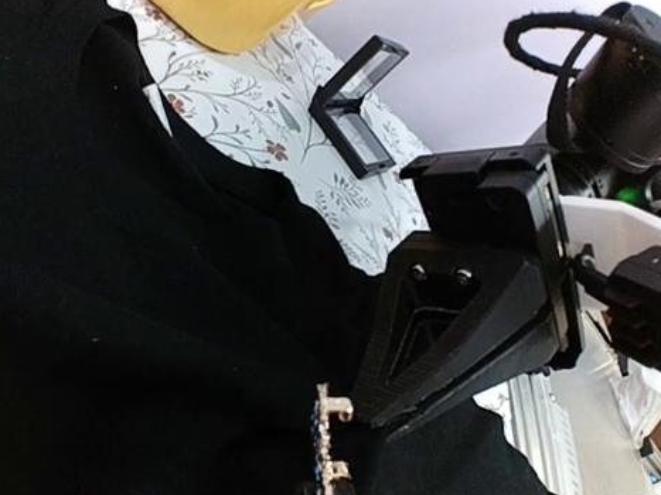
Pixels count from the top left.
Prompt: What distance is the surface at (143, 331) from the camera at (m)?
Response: 0.148 m

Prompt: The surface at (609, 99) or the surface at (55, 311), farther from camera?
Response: the surface at (609, 99)

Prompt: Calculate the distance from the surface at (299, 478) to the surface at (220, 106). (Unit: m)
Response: 0.212 m

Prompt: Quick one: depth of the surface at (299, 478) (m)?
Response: 0.165 m

